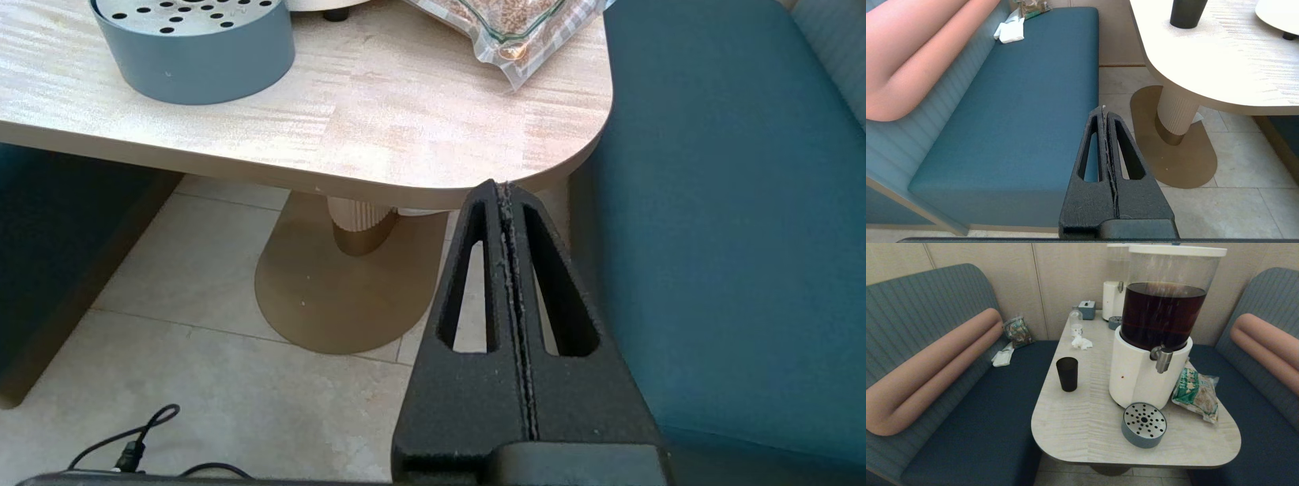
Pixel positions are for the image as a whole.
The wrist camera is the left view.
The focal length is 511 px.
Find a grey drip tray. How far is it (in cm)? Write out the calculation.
Pixel: (192, 24)
Endpoints: (106, 40), (289, 13)
Size in the image = √((289 − 106)² + (40 − 13)²) = 185 px
Actual size ≈ 11.0 cm
Depth = focal length × actual size / size in the image = 511 × 11.0 / 185 = 30.4 cm
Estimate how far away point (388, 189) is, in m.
0.304
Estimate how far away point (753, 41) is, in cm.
101.1
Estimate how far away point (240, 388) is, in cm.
89.9
